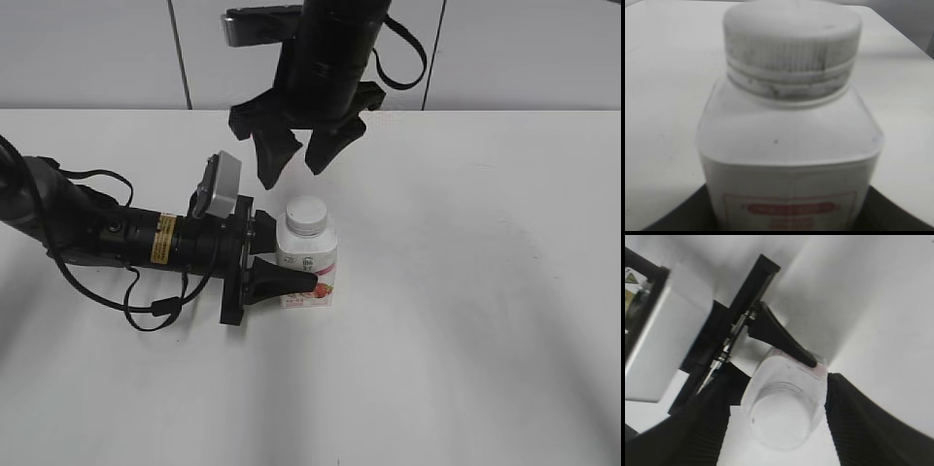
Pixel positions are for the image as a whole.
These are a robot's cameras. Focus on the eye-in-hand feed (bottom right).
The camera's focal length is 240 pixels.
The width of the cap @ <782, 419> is 6 cm.
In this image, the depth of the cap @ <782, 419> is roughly 14 cm.
